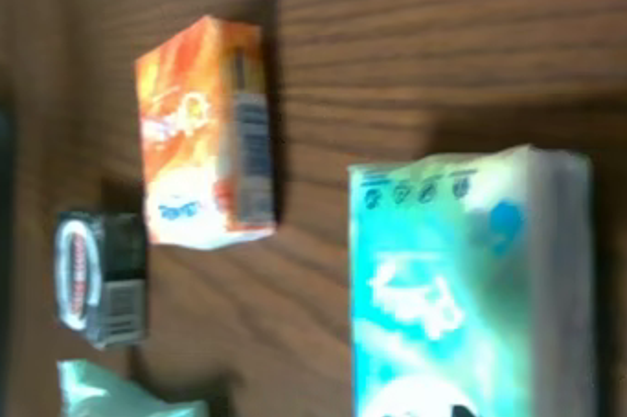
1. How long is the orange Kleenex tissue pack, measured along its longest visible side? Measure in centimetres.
The object referred to as the orange Kleenex tissue pack is roughly 7.5 centimeters long.
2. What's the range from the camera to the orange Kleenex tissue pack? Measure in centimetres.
The orange Kleenex tissue pack lies at roughly 19.7 centimeters from the camera.
